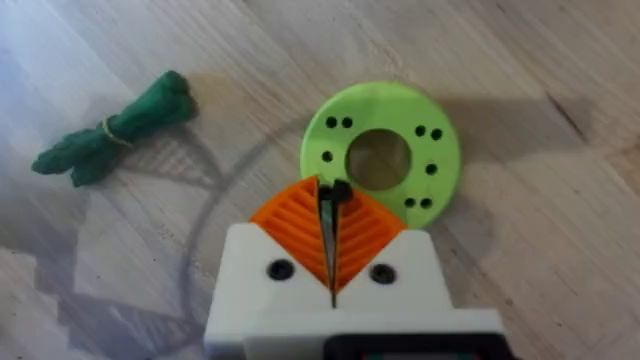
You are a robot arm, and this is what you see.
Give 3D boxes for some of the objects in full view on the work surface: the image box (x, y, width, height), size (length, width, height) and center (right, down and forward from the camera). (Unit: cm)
1. green toy vegetable bundle: [31, 71, 166, 116], [9.5, 2.8, 3.1], [-11.9, -2.8, 22.1] cm

